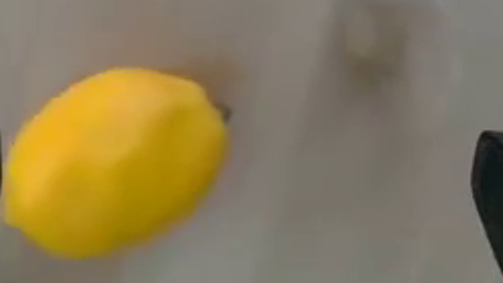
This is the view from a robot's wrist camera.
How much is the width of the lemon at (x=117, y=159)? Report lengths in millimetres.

64 mm

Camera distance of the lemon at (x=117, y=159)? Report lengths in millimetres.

177 mm

